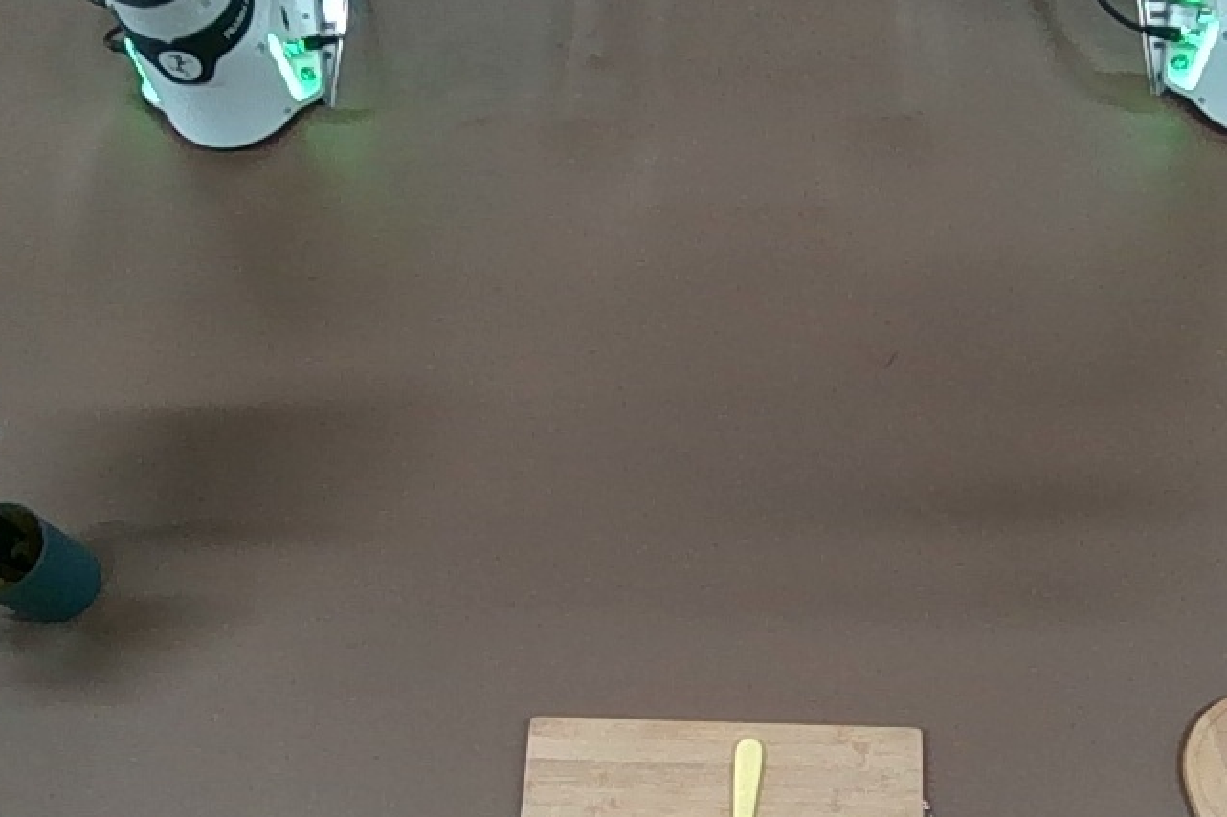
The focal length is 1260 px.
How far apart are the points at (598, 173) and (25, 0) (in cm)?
66.6
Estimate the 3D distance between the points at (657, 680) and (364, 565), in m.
0.286
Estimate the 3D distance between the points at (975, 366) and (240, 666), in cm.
71.9
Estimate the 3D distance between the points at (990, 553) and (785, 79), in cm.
54.6
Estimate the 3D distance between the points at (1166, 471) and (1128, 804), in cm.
30.5
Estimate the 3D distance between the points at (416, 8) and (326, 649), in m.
0.707
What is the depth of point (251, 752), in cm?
107.5
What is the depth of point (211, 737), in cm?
108.0
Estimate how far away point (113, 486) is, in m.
1.160
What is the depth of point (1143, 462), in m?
1.151
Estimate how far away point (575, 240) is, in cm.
124.7
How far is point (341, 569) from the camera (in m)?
1.131
